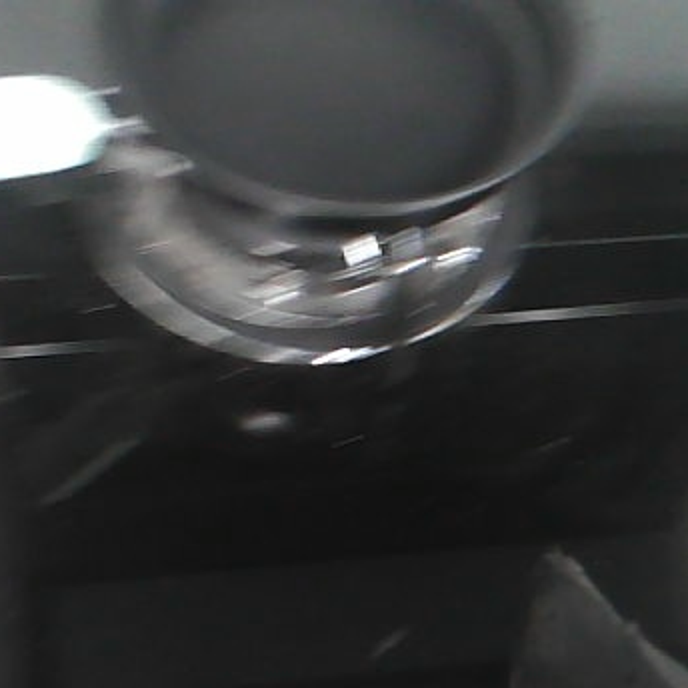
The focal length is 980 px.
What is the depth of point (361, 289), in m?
0.37
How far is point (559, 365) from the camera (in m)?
0.37
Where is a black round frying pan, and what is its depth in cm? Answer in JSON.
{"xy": [311, 109], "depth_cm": 32.8}
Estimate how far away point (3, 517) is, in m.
0.34
